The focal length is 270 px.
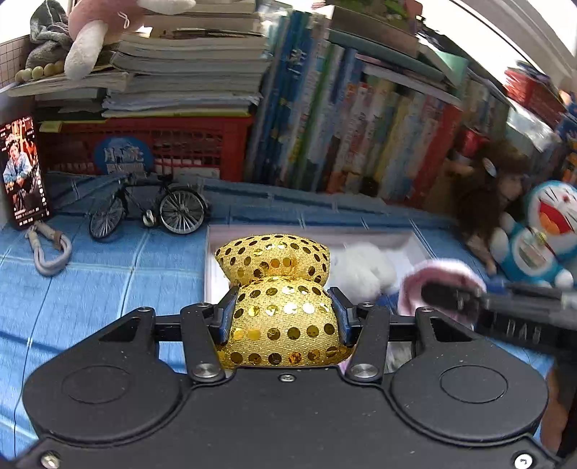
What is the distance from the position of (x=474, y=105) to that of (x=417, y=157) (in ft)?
0.632

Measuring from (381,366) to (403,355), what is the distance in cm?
19.9

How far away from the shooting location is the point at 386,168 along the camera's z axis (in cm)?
49.5

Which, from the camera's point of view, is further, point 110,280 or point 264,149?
point 264,149

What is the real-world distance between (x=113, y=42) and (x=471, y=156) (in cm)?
62.9

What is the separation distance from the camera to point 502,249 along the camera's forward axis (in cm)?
39.5

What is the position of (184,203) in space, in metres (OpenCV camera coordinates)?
(-0.142, -0.034, 0.355)

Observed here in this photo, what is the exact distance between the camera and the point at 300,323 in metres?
0.111

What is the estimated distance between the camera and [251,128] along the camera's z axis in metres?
0.371

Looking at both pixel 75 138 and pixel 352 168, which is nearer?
pixel 75 138

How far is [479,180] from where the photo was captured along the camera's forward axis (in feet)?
1.337

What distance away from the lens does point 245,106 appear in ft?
1.018

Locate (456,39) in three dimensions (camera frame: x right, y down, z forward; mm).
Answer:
(419, -465, 444)

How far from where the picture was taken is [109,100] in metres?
0.266

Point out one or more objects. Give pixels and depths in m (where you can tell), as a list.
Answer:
- blue checked cloth [108,289]: 0.242 m
- shallow white box [411,240]: 0.385 m
- white fluffy ball [361,269]: 0.298 m
- gold sequined pouch [280,289]: 0.125 m
- Doraemon plush [541,238]
- phone [23,171]

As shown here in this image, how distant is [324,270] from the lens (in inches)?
6.51

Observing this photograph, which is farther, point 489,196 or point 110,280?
point 489,196

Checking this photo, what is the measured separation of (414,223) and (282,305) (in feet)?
1.416
